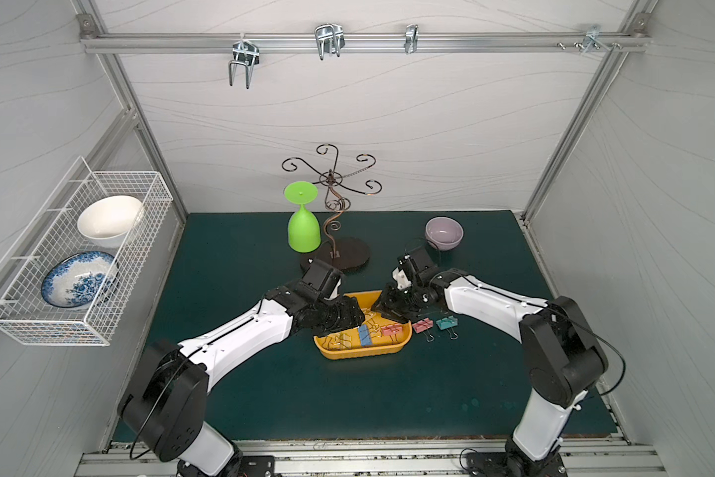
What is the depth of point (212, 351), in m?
0.48
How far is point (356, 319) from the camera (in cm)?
76.6
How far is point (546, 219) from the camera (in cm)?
121.2
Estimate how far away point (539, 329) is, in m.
0.50
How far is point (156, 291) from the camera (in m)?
1.10
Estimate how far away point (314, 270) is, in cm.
68.2
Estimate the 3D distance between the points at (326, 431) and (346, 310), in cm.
28.7
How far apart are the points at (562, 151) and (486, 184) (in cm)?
22.5
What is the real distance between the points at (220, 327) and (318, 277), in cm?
21.0
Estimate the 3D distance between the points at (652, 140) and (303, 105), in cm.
81.5
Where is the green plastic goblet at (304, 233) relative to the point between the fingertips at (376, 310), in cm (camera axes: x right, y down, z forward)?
-18.1, -19.5, -4.6
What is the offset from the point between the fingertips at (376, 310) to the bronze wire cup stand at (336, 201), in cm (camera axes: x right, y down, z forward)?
-10.3, -28.2, 1.6
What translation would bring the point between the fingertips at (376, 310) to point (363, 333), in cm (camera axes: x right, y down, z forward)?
-3.4, 6.2, 1.3
